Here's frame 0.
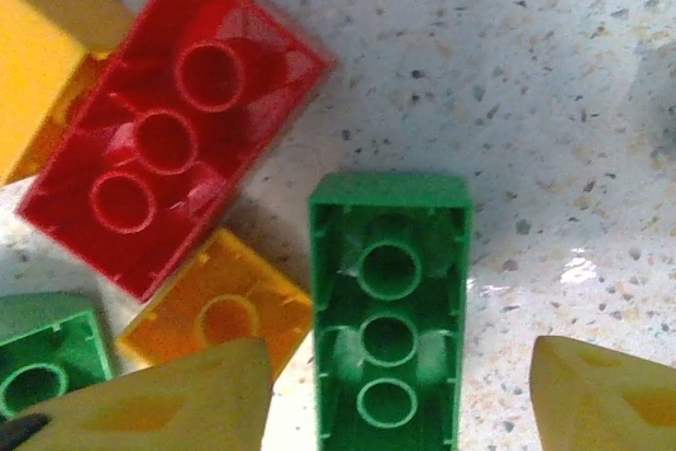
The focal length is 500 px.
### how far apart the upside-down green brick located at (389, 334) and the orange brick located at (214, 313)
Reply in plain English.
In the real scene, the upside-down green brick located at (389, 334) and the orange brick located at (214, 313) are separated by 0.041 meters, point to point.

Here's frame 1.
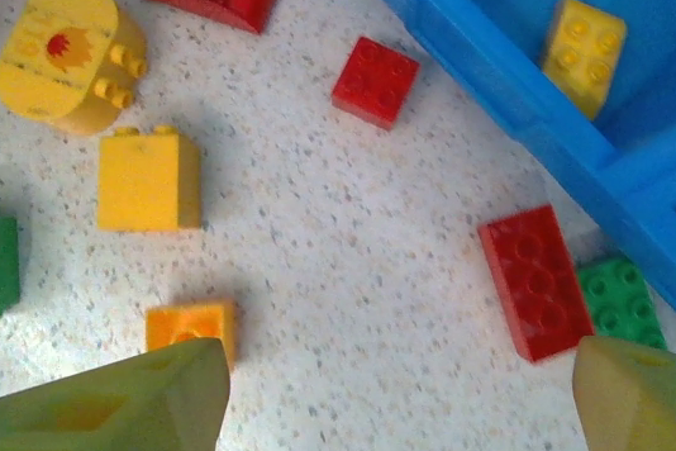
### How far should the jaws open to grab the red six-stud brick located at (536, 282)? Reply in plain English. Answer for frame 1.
The physical width of the red six-stud brick located at (536, 282) comes out to 0.035 meters.

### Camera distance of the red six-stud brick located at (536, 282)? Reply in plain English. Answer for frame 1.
The range from the camera to the red six-stud brick located at (536, 282) is 0.218 meters.

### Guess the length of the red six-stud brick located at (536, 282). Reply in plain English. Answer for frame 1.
The span of the red six-stud brick located at (536, 282) along its longest direction is 0.063 meters.

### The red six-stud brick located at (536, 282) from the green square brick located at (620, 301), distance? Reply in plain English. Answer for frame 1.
The direct distance between the red six-stud brick located at (536, 282) and the green square brick located at (620, 301) works out to 0.040 meters.

